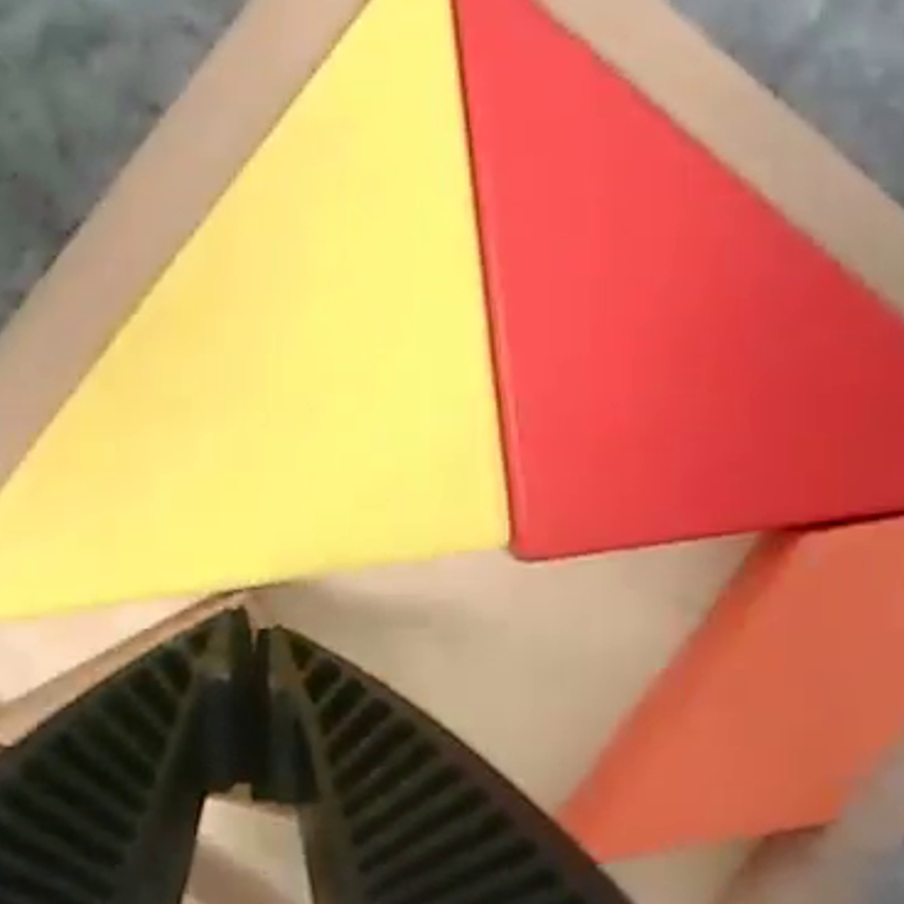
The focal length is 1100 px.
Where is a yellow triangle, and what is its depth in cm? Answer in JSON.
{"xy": [288, 416], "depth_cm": 12.2}
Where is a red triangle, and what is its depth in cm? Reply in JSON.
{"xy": [701, 379], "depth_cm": 12.4}
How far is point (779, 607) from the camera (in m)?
0.13
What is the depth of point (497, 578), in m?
0.13
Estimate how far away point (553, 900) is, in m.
0.09
